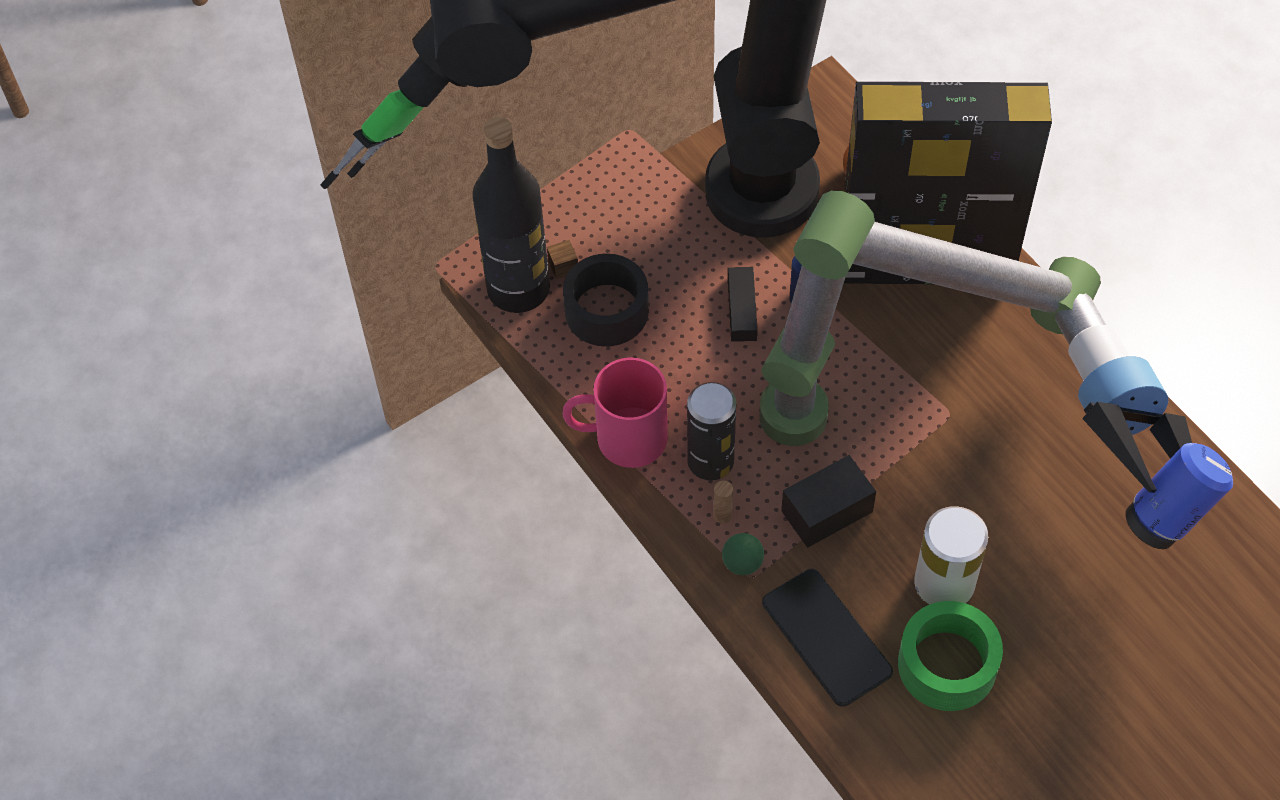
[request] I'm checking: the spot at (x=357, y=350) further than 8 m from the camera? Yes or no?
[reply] No
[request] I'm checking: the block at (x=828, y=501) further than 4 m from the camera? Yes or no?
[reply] No
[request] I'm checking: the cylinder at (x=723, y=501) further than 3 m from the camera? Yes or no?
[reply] No
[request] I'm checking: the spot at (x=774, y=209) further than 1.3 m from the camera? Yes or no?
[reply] Yes
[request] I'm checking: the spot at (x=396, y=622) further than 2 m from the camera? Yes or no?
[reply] Yes
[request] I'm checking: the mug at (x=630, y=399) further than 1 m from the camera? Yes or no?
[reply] Yes
